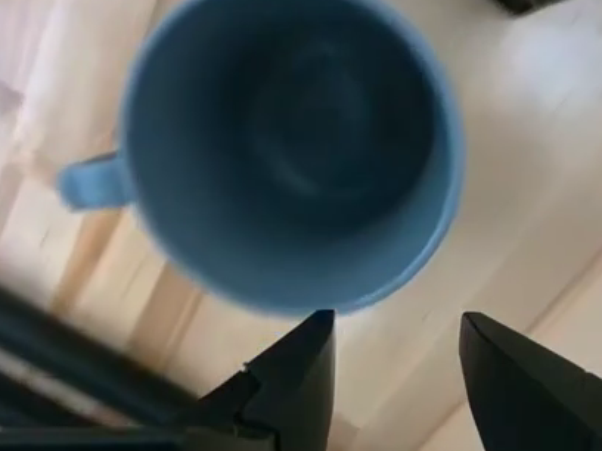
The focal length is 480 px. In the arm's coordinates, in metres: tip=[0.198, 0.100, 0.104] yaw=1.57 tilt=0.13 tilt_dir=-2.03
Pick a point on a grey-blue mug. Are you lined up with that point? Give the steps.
Grey-blue mug: pixel (294, 142)
Spot straight below the gripper: (407, 220)
Offset right in the image ~ -0.047 m
Offset up in the image ~ 0.036 m
Image right, in the arm's axes = (cos(yaw), sin(yaw)) = (cos(1.57), sin(1.57)) = (0.001, 1.000)
Image up, in the arm's axes = (-sin(yaw), cos(yaw)) = (-1.000, 0.001)
Move = offset right * image right + offset up * image up = -0.047 * (0.001, 1.000) + 0.036 * (-1.000, 0.001) = (-0.036, -0.047) m
New position = tip + move = (0.198, 0.100) + (-0.036, -0.047) = (0.162, 0.053) m
Length of the move = sqrt((-0.036)**2 + (-0.047)**2) = 0.059 m
Lined up (within 0.02 m)? 0.059 >= 0.02, so no
